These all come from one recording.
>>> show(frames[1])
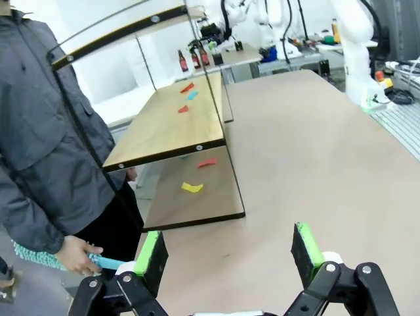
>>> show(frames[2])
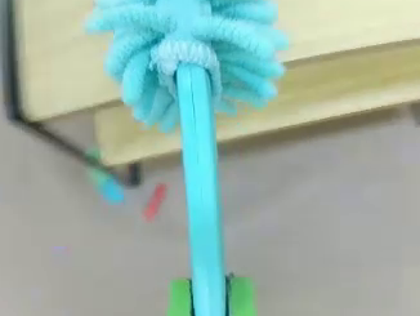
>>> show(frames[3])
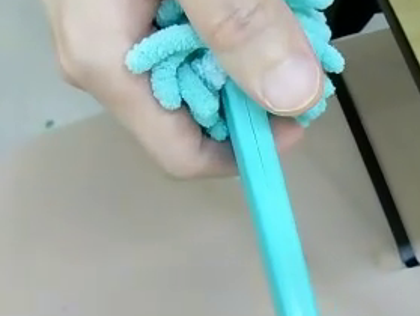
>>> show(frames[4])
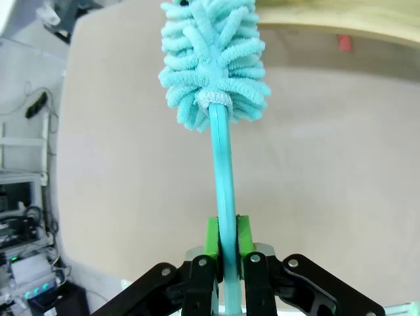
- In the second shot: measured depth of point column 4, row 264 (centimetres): 60.6
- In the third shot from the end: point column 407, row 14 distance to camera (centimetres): 27.2
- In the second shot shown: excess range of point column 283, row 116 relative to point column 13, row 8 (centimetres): 16.0
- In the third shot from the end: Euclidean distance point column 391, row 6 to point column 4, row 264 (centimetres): 58.0
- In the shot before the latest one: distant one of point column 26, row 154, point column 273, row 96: point column 26, row 154
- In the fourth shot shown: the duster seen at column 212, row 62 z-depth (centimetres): 13.1
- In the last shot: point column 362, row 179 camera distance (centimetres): 32.3
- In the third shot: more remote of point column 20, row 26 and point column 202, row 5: point column 20, row 26
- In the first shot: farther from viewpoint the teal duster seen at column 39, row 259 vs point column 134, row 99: point column 134, row 99
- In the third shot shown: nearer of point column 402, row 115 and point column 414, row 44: point column 414, row 44
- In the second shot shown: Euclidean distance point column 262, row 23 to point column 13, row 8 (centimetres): 22.3
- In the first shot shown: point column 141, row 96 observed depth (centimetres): 136.7
